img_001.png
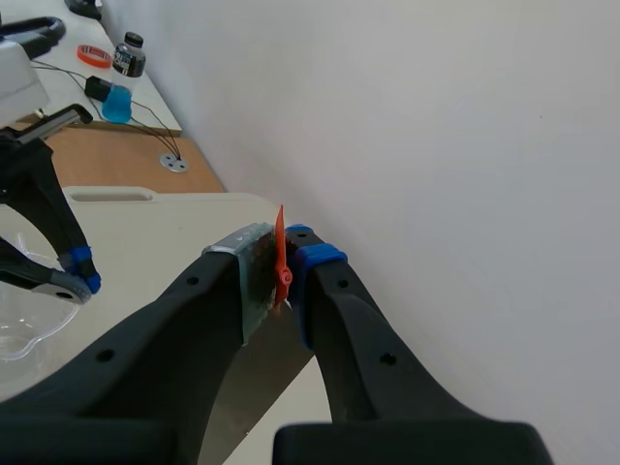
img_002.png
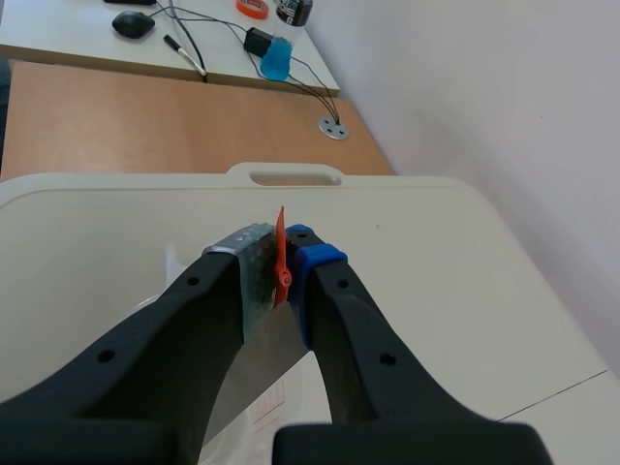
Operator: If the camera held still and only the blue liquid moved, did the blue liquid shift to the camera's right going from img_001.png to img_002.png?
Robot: Yes
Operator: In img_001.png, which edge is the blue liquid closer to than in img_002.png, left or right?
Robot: Left
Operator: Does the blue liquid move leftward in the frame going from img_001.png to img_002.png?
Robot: No
